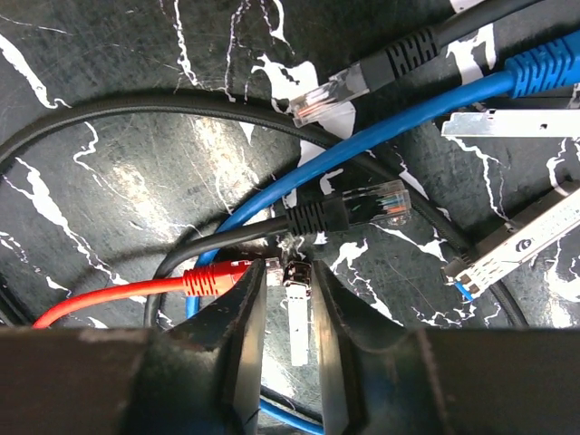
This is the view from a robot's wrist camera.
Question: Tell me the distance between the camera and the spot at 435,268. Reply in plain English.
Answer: Along the camera's viewing axis, the spot at 435,268 is 15.3 cm out.

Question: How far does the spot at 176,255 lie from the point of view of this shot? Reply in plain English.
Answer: The estimated depth of the spot at 176,255 from the camera is 15.0 cm.

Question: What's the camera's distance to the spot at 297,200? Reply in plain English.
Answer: In camera coordinates, the spot at 297,200 has a depth of 14.2 cm.

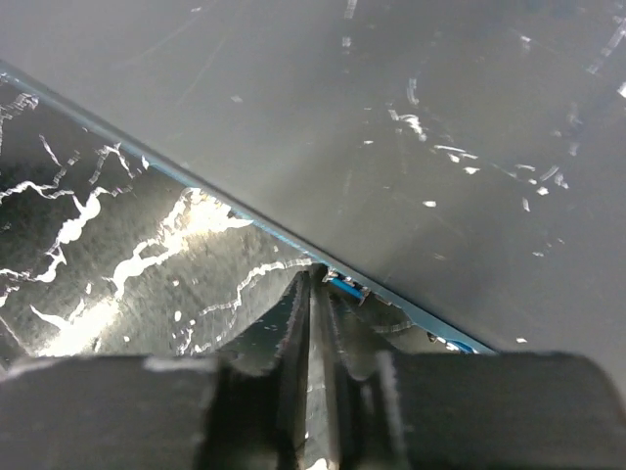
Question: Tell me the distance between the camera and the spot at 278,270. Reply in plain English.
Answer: Along the camera's viewing axis, the spot at 278,270 is 16.2 cm out.

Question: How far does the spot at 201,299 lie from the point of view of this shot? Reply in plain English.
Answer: The estimated depth of the spot at 201,299 from the camera is 17.0 cm.

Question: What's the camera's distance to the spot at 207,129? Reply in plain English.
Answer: In camera coordinates, the spot at 207,129 has a depth of 16.1 cm.

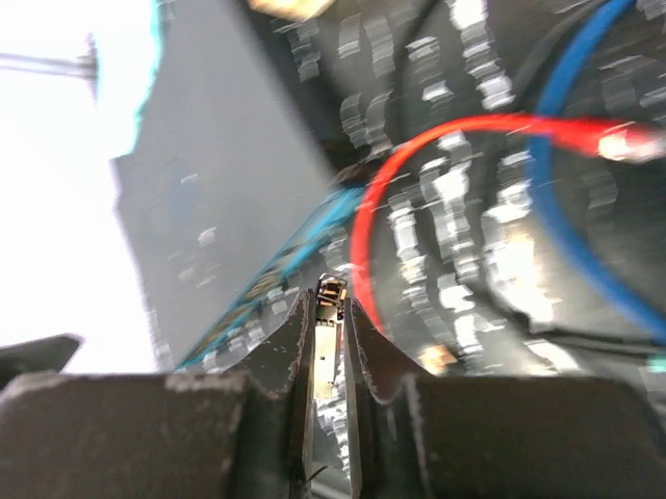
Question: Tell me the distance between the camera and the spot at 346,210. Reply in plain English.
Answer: Along the camera's viewing axis, the spot at 346,210 is 33.3 cm out.

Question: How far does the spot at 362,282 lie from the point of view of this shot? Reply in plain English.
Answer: The estimated depth of the spot at 362,282 from the camera is 34.9 cm.

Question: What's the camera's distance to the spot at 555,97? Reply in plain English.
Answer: In camera coordinates, the spot at 555,97 has a depth of 22.0 cm.

